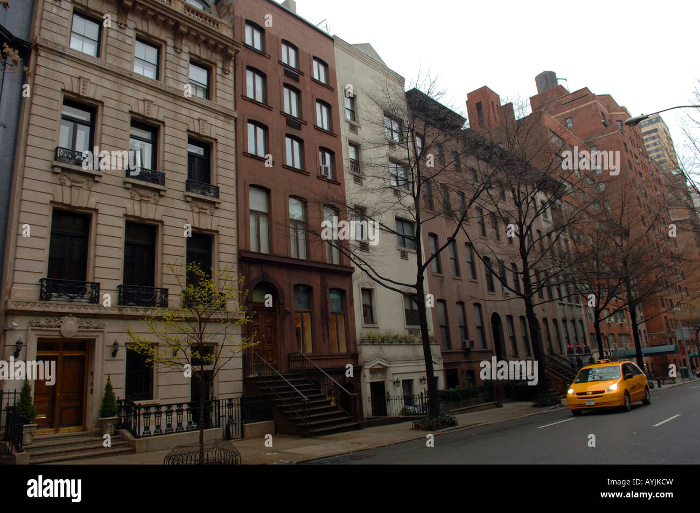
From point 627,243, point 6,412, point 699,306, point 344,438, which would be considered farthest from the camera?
point 699,306

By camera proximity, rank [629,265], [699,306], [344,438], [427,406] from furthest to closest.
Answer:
[699,306]
[629,265]
[427,406]
[344,438]

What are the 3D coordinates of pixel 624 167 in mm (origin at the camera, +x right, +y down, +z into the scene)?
(32540, -10581, 55844)

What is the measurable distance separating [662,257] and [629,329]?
23360 millimetres

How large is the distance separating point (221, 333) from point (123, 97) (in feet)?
30.9

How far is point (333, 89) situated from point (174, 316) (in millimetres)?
19313

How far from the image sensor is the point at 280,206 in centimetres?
2173

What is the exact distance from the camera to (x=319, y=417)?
17188mm

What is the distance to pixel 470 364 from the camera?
30.5 meters

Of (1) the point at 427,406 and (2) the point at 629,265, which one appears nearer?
(1) the point at 427,406

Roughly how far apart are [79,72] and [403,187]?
19.1 meters

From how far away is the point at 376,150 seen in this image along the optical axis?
28.1 meters

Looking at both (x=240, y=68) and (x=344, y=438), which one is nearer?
(x=344, y=438)

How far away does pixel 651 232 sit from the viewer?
54.8 m

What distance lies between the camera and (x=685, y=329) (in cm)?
4872

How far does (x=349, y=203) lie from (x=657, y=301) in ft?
201

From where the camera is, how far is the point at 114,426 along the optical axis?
13.9 metres

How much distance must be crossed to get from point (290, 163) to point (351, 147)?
17.2 ft

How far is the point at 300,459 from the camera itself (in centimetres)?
1174

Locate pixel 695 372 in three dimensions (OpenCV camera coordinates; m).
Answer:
(49.56, 16.69, 67.69)

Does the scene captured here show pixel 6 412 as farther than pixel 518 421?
No

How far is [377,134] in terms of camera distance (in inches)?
1097

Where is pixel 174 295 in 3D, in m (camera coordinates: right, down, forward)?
(-6.29, 1.39, 16.88)
